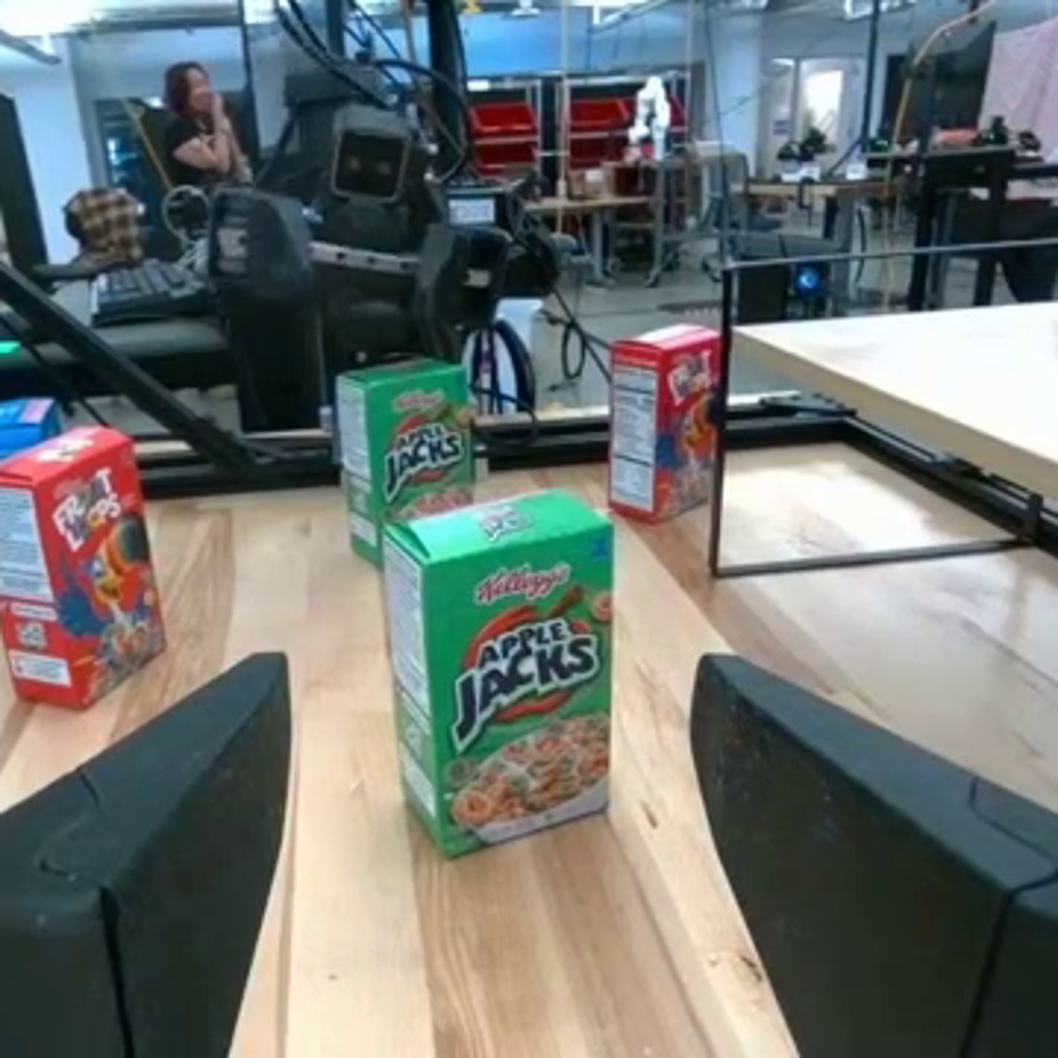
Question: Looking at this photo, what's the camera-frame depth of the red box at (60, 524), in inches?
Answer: About 17.3 in from the camera.

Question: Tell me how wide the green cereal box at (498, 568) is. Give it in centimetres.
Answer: I'd put it at 7.9 cm.

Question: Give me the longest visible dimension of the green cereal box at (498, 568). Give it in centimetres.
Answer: It's 12.7 cm long.

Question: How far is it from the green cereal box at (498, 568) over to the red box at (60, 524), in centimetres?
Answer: Best guess: 22.8 cm.

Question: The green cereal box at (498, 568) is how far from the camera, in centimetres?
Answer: Close to 31.7 cm.

